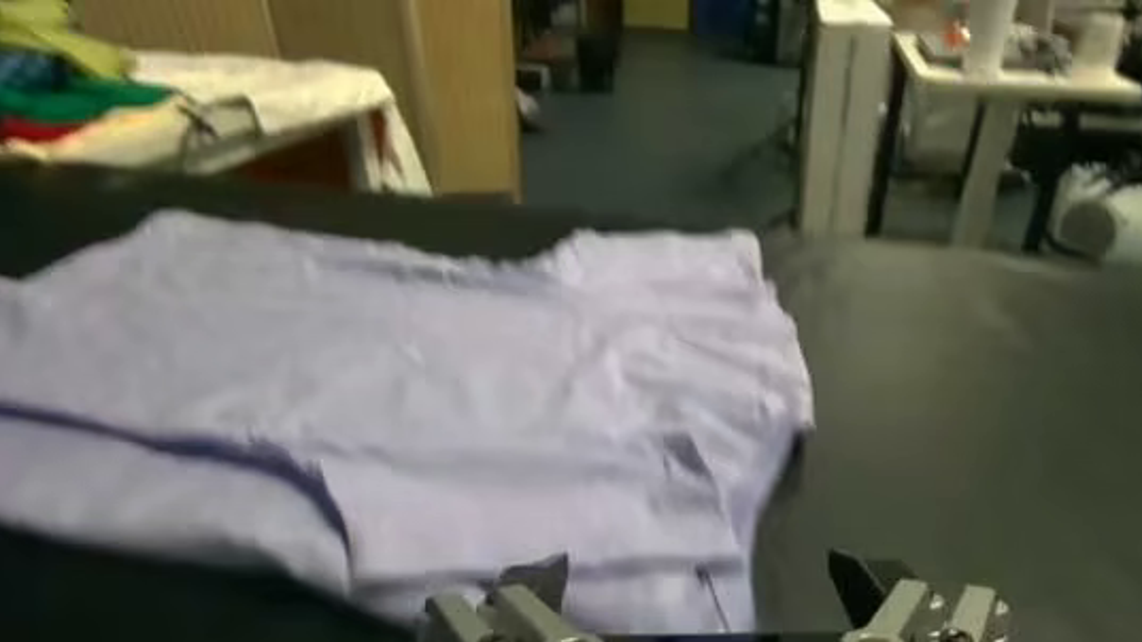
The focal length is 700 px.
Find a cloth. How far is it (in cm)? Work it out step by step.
Pixel: (543, 409)
Edge pixels: (40, 410), (790, 436)
Apparent size = sqrt((790 - 40)^2 + (436 - 410)^2) = 750 px
Physical size ≈ 39.9 cm
Distance = focal length * physical size / apparent size = 700 * 39.9 / 750 = 37.2 cm
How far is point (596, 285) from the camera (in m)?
0.511
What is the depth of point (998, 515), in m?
0.325
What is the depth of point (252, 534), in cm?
29.6
